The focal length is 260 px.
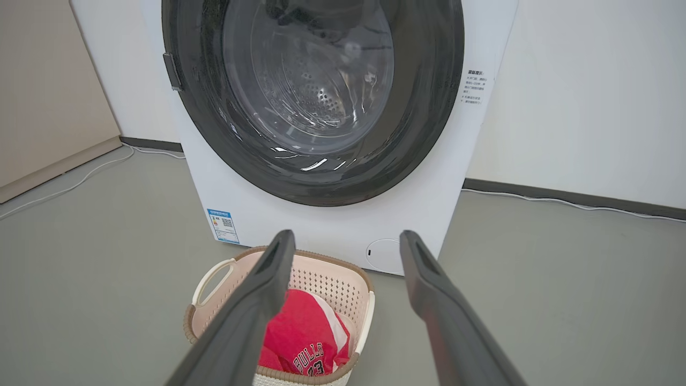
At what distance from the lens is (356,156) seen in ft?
1.65

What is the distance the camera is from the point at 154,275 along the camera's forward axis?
0.71 metres

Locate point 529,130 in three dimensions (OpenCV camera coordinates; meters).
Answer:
(0.701, -0.314, 0.982)

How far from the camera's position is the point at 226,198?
2.195 feet

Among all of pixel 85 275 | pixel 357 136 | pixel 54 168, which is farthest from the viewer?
pixel 54 168

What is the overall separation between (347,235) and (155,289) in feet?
1.68

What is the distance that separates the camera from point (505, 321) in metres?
0.62

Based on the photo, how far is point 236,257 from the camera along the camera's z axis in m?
0.56

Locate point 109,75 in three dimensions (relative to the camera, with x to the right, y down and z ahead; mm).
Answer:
(-1124, -666, 1231)

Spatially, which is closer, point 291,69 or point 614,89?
point 291,69

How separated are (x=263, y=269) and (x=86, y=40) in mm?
1759

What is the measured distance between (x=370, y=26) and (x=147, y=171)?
1259 mm

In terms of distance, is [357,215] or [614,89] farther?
[614,89]

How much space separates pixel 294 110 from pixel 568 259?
91.9cm

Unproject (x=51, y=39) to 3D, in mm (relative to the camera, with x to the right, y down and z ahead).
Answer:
(-1212, -727, 1019)

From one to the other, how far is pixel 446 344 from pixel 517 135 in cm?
118.2

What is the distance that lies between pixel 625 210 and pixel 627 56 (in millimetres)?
632

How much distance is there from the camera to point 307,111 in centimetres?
51.5

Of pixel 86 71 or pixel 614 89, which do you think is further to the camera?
pixel 86 71

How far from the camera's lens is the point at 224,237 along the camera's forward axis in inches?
30.29

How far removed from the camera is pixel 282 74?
0.49 metres

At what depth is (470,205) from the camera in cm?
104.9

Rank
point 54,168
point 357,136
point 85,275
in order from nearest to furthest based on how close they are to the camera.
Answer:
point 357,136 < point 85,275 < point 54,168
